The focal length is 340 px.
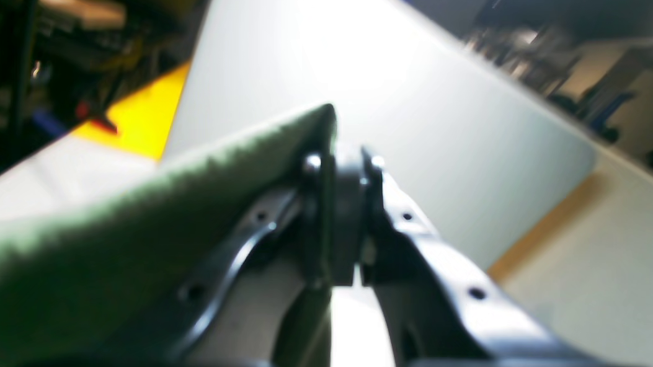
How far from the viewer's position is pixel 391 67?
1.768ft

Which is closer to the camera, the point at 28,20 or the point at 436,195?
the point at 28,20

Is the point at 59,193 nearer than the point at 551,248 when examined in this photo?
Yes

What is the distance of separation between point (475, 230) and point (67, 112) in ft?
2.842

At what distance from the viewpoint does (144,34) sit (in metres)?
0.837

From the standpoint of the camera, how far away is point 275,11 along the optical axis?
0.505 metres

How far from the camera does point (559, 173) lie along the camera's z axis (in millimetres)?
622

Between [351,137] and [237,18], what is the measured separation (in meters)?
0.260

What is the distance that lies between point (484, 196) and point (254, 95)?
473 mm

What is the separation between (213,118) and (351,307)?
0.427 metres

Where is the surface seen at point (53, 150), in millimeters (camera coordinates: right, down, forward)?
(-480, -58, 599)

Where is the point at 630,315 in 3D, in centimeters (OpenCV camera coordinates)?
(56.5, 24.6, 60.1)

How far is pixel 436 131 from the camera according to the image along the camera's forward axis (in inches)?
23.29

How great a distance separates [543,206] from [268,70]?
586mm

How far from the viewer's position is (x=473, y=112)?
571 mm

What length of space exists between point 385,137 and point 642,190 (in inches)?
20.80

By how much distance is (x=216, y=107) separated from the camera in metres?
0.587

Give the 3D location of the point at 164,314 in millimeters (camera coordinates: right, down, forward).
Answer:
(-28, 23, 58)

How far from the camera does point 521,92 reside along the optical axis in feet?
1.823

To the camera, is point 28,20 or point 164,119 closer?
point 28,20

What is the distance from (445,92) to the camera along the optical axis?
21.88 inches
